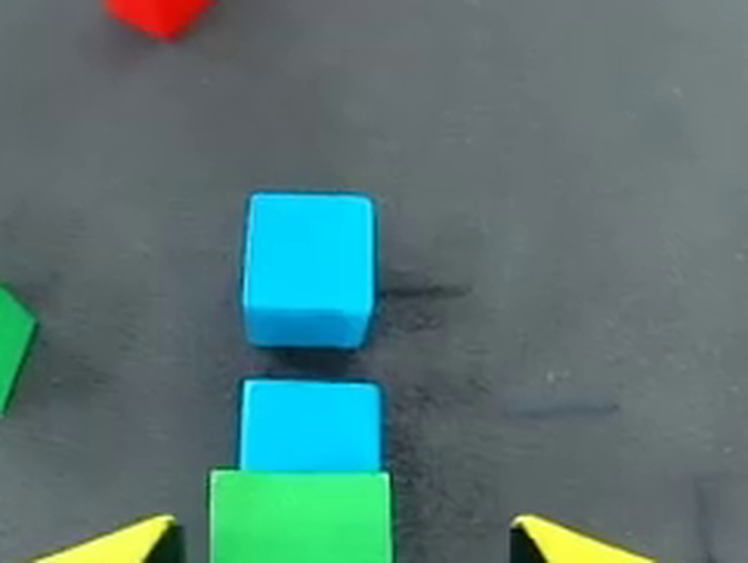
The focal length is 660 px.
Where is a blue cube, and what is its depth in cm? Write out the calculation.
Pixel: (310, 239)
Opposite edges: (245, 270), (375, 270)
Span in the image = 375 - 245 = 130 px
Physical span: about 3.0 cm
Distance = focal length * physical span / span in the image = 660 * 3.0 / 130 = 15.2 cm
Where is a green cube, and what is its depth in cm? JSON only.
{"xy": [298, 539], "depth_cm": 10.2}
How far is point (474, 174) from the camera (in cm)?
20.0
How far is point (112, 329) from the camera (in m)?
0.17
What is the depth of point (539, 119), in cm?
21.2
